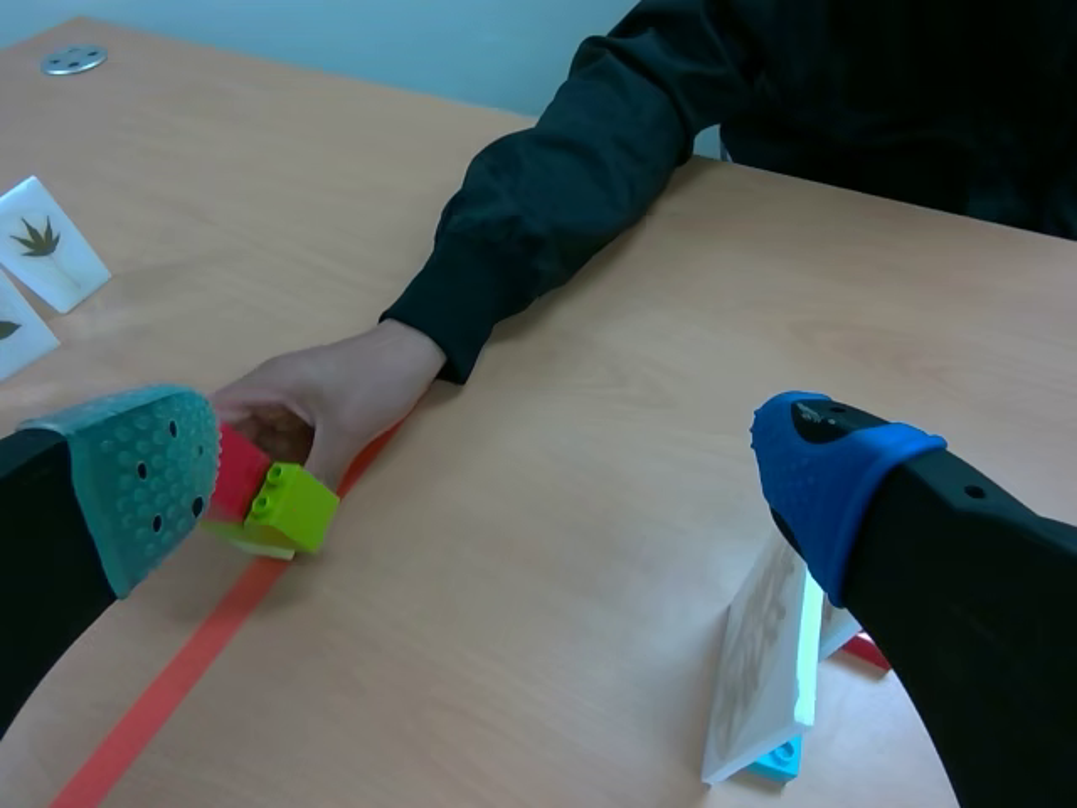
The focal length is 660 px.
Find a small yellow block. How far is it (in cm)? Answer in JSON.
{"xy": [293, 509], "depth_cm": 33.8}
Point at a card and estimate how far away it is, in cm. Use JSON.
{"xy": [46, 253], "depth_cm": 48.1}
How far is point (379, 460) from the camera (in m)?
0.421
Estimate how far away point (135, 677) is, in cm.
34.0
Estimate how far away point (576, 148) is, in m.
0.478
